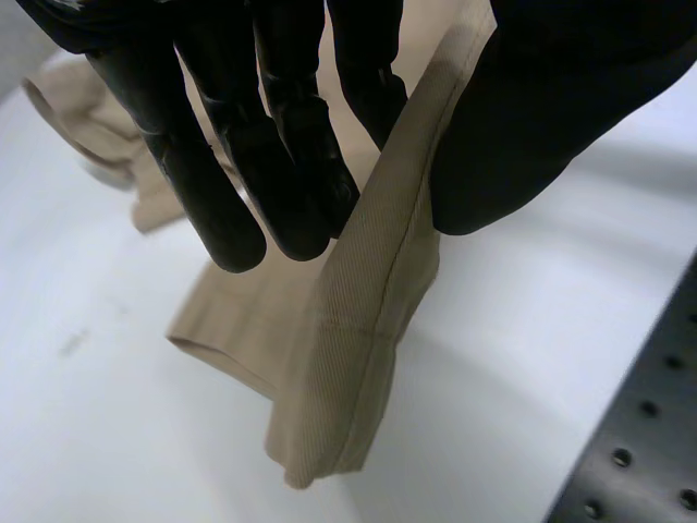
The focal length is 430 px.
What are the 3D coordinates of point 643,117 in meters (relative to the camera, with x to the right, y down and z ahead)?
(0.176, -0.089, 0.254)

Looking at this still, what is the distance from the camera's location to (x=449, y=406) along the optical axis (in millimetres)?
217

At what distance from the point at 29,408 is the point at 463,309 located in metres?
0.331

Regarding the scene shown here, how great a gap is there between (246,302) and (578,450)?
0.680 ft

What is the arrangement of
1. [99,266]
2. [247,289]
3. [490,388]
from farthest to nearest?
[99,266] > [247,289] > [490,388]

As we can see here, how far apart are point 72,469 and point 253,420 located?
0.138m

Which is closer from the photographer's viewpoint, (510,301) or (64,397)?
(510,301)

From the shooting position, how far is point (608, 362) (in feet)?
0.665

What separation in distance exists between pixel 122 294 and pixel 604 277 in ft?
1.135

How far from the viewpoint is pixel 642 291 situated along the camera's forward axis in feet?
0.693

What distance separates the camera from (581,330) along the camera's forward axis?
21.3 cm

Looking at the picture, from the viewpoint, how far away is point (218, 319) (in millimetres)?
291

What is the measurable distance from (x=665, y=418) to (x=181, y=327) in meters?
0.282

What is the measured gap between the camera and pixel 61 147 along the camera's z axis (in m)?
0.535

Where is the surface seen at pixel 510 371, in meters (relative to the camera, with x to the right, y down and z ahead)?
(0.081, 0.054, 0.216)

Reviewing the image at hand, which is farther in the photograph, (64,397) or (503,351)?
(64,397)

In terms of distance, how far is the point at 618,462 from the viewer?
18.0 centimetres

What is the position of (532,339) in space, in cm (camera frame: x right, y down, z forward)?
(9.4, 3.8, 21.9)

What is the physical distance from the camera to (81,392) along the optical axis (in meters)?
0.313

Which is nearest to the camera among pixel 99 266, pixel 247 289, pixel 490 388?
pixel 490 388

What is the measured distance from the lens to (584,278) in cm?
22.4

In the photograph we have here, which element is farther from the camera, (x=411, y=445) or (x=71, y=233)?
(x=71, y=233)
